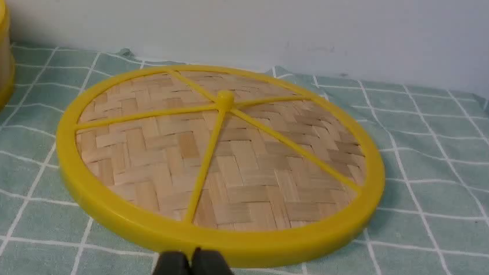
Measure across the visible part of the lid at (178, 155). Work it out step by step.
Real size ≈ 24.7 cm
Edge pixels: (56, 131), (381, 197)
Apparent size = √((381 − 56)² + (197 − 131)²) = 332 px
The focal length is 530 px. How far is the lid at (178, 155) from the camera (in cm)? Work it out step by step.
Depth = focal length × real size ÷ apparent size = 530 × 24.7 ÷ 332 = 39.4 cm
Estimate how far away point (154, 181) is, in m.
0.361
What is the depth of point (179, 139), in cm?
39.1
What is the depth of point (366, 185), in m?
0.380
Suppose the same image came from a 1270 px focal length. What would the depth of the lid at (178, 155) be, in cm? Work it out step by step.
Depth = focal length × real size ÷ apparent size = 1270 × 24.7 ÷ 332 = 94.5 cm
